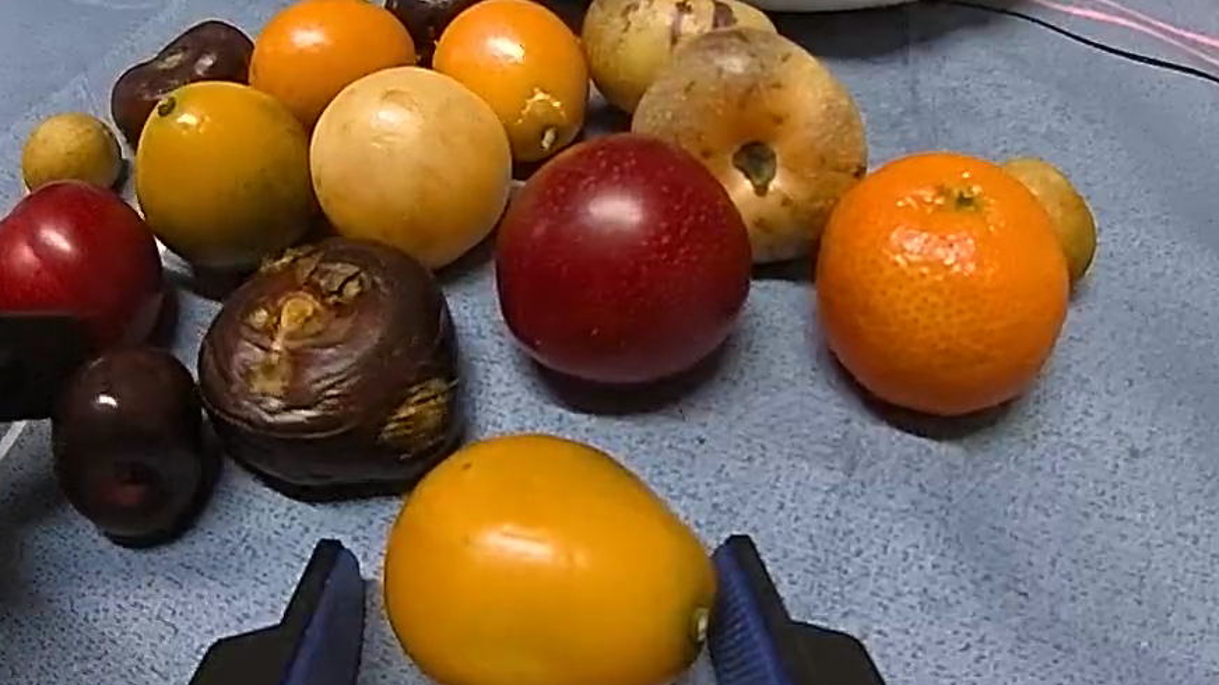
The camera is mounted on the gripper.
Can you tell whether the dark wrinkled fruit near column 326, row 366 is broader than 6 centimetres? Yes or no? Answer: no
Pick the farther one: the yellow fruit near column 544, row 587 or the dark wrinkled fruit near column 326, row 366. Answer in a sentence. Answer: Between the yellow fruit near column 544, row 587 and the dark wrinkled fruit near column 326, row 366, the greater distance from the camera belongs to the dark wrinkled fruit.
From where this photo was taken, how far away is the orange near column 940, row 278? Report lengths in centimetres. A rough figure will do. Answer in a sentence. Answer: The estimated depth of the orange near column 940, row 278 from the camera is 12 centimetres.
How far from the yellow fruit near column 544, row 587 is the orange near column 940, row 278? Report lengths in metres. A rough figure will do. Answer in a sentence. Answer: Between the orange near column 940, row 278 and the yellow fruit near column 544, row 587, the distance is 0.08 metres.
